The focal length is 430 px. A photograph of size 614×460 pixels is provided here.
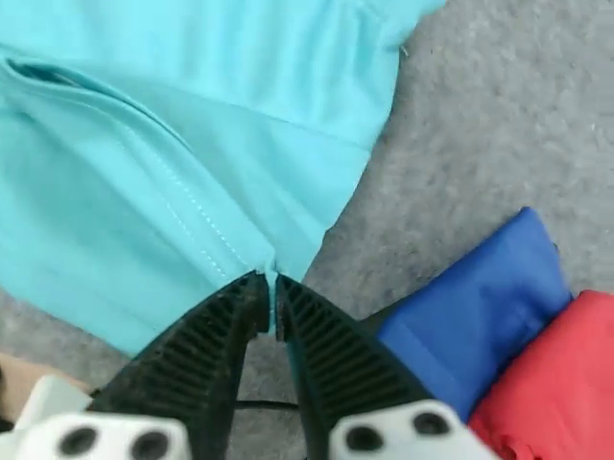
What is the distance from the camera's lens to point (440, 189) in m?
0.234

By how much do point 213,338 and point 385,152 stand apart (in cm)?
15.1

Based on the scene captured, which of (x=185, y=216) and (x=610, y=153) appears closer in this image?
(x=185, y=216)

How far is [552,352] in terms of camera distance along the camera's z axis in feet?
0.646

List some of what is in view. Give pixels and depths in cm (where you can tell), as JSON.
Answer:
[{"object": "blue shirt", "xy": [480, 307], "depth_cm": 20.8}, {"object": "teal shirt", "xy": [174, 144]}]

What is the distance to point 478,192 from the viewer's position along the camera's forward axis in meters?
0.241

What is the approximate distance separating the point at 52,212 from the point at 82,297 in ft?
0.120

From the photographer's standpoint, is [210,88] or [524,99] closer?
[210,88]

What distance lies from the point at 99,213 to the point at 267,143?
0.074 metres

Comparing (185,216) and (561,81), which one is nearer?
(185,216)

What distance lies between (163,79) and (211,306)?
11.1 centimetres

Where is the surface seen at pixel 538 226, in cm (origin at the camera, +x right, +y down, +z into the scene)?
(12.8, 0.1, 23.6)

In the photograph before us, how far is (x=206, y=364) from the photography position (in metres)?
0.093

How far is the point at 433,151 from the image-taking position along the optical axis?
0.230 m

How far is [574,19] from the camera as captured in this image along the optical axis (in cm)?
24.7

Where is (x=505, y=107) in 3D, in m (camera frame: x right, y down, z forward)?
(0.112, -0.064, 0.240)

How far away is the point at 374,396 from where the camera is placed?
0.086 m

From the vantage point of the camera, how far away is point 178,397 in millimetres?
84
